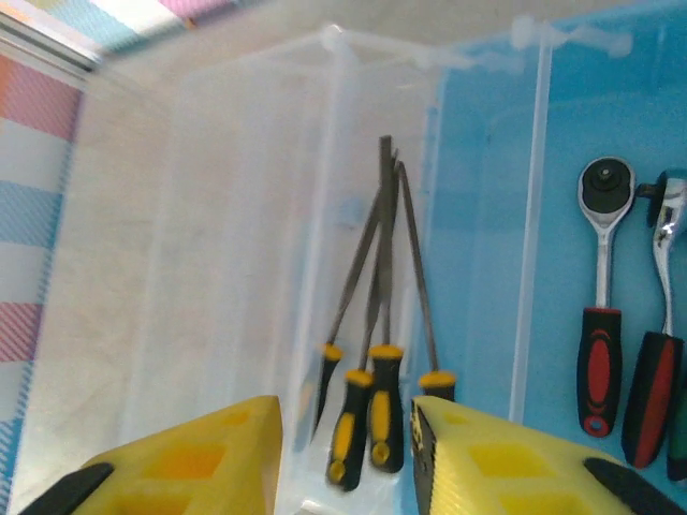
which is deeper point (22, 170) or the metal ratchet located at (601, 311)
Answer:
point (22, 170)
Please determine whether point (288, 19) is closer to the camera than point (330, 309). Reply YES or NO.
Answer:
NO
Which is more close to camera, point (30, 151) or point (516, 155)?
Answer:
point (516, 155)
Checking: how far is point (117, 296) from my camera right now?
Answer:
500 millimeters
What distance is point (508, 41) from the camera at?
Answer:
199 millimeters
